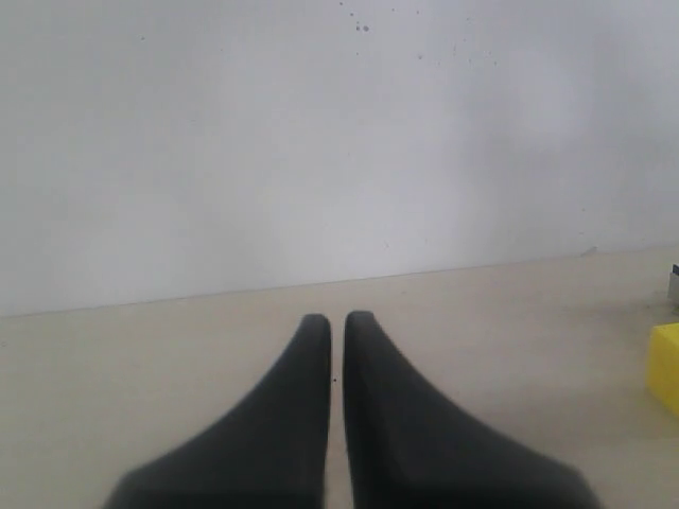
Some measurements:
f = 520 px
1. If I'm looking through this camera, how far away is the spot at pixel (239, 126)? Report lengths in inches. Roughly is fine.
25
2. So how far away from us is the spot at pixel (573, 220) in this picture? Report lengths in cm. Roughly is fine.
70
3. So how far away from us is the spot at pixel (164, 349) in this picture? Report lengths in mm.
571
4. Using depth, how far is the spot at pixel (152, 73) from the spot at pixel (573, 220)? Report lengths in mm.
562
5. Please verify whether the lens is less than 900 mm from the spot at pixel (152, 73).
Yes
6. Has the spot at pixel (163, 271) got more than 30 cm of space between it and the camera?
Yes
